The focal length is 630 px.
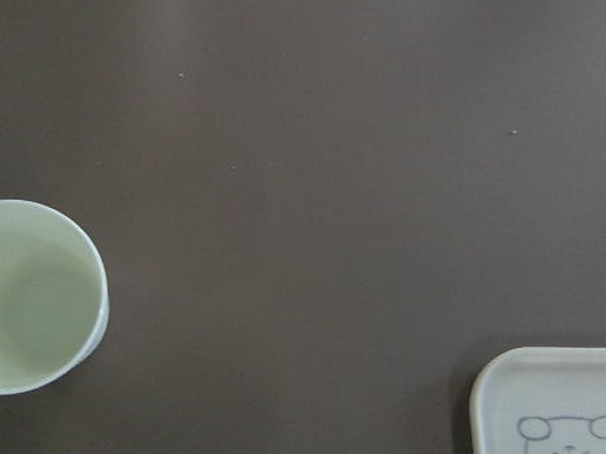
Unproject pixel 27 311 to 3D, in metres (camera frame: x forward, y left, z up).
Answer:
(0.321, 0.142, -0.044)

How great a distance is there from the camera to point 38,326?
320 millimetres

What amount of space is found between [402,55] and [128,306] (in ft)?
0.734

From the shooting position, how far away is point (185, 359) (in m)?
0.329

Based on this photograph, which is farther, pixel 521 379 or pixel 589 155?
pixel 589 155

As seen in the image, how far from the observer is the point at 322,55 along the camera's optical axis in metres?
0.385

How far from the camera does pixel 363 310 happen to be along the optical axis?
35.0 centimetres

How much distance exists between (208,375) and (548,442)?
18.4 cm

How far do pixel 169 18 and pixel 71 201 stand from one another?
12.6 centimetres

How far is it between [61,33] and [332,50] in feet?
0.531

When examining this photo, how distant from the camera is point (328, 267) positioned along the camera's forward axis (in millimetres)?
353

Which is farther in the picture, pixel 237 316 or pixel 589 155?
pixel 589 155

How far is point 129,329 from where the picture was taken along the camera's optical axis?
32.8cm

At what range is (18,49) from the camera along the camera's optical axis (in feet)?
1.163

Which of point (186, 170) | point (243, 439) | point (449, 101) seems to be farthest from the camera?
point (449, 101)

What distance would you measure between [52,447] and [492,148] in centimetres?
29.5

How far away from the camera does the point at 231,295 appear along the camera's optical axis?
34.0 cm

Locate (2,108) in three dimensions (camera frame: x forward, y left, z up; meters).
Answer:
(0.345, 0.169, 0.067)

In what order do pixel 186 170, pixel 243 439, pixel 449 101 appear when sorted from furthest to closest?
pixel 449 101
pixel 186 170
pixel 243 439

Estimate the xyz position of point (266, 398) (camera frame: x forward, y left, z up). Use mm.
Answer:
(331, 19, -89)

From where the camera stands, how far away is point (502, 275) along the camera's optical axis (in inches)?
14.50

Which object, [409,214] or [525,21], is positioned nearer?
[409,214]
